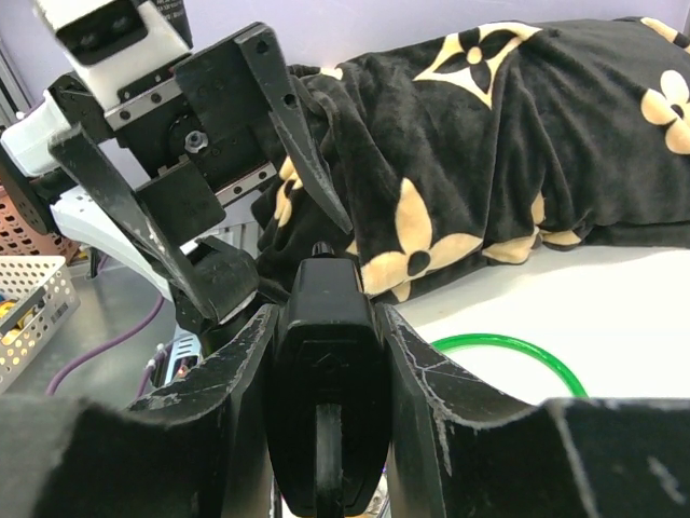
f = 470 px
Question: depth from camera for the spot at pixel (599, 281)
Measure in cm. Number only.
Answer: 56.9

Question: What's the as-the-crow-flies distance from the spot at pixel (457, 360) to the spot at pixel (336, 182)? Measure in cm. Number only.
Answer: 23.9

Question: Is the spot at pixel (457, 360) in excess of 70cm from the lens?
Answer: no

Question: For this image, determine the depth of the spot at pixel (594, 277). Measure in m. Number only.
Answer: 0.574

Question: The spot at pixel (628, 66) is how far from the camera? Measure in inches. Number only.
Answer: 21.5

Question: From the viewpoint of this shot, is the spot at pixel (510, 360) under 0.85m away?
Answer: yes

